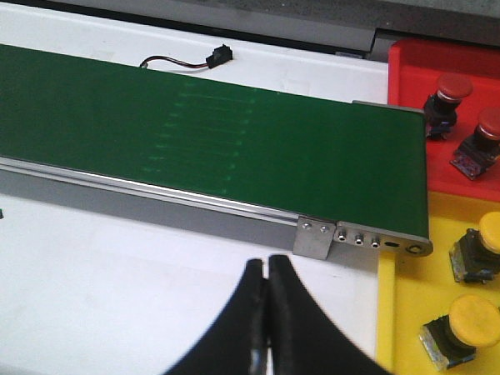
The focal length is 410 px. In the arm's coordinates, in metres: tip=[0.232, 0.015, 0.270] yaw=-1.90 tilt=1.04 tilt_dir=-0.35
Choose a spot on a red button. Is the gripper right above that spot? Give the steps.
Red button: pixel (456, 86)
Where the gripper would land: below the image
Gap right in the image ≈ 0.209 m
Gap up in the image ≈ 0.306 m
Image right, in the arm's axes = (cos(yaw), sin(yaw)) = (cos(-1.90), sin(-1.90)) = (-0.323, -0.946)
Image up, in the arm's axes = (-sin(yaw), cos(yaw)) = (0.946, -0.323)
Move = gap right × image right + gap up × image up = 0.209 × (-0.323, -0.946) + 0.306 × (0.946, -0.323) = (0.222, -0.297) m
New position = tip + move = (0.232, 0.015) + (0.222, -0.297) = (0.454, -0.282) m
Distance to move = √(0.222² + (-0.297)²) = 0.371 m
Lined up (within 0.02 m)? 0.371 ≥ 0.02, so no
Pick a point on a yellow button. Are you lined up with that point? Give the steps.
Yellow button: pixel (477, 323)
Where the gripper would land: below the image
Gap right in the image ≈ 0.151 m
Gap up in the image ≈ 0.055 m
Image right, in the arm's axes = (cos(yaw), sin(yaw)) = (cos(-1.90), sin(-1.90)) = (-0.323, -0.946)
Image up, in the arm's axes = (-sin(yaw), cos(yaw)) = (0.946, -0.323)
Move = gap right × image right + gap up × image up = 0.151 × (-0.323, -0.946) + 0.055 × (0.946, -0.323) = (0.003, -0.161) m
New position = tip + move = (0.232, 0.015) + (0.003, -0.161) = (0.235, -0.146) m
Distance to move = √(0.003² + (-0.161)²) = 0.161 m
Lined up (within 0.02 m)? 0.161 ≥ 0.02, so no
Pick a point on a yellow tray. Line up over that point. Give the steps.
Yellow tray: pixel (419, 288)
Where the gripper would land: below the image
Gap right in the image ≈ 0.148 m
Gap up in the image ≈ 0.113 m
Image right, in the arm's axes = (cos(yaw), sin(yaw)) = (cos(-1.90), sin(-1.90)) = (-0.323, -0.946)
Image up, in the arm's axes = (-sin(yaw), cos(yaw)) = (0.946, -0.323)
Move = gap right × image right + gap up × image up = 0.148 × (-0.323, -0.946) + 0.113 × (0.946, -0.323) = (0.059, -0.177) m
New position = tip + move = (0.232, 0.015) + (0.059, -0.177) = (0.291, -0.162) m
Distance to move = √(0.059² + (-0.177)²) = 0.187 m
Lined up to begin with (within 0.02 m)? 0.187 ≥ 0.02, so no
